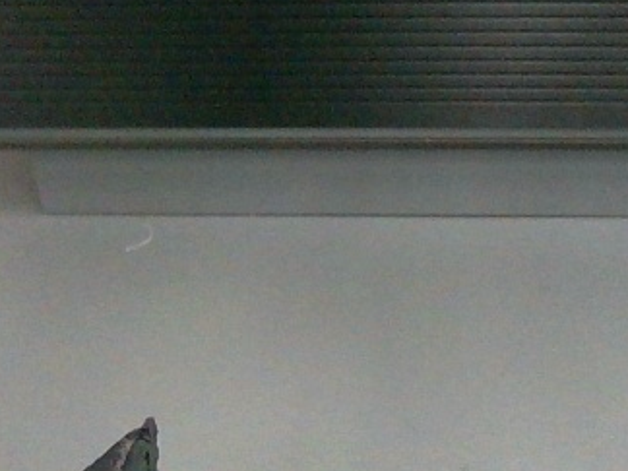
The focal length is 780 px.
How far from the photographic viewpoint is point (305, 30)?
49.24 inches

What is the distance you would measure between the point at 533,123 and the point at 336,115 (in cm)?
32.6

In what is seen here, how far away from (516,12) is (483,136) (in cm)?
20.5

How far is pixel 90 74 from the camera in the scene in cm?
134.5

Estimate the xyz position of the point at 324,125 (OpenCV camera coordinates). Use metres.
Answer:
(0.021, -0.184, 1.318)

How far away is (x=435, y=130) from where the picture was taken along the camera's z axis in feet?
4.24

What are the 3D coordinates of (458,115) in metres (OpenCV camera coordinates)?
(0.239, -0.197, 1.274)

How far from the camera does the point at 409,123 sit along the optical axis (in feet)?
4.24

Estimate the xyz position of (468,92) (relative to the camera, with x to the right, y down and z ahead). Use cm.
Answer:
(25.1, -23.2, 125.4)

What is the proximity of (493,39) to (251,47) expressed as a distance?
1.263 feet

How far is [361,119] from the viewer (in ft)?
4.28

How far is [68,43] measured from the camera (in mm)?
1327

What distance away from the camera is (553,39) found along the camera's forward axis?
1196 millimetres

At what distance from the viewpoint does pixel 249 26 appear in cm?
126.4

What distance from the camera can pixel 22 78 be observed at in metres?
1.37
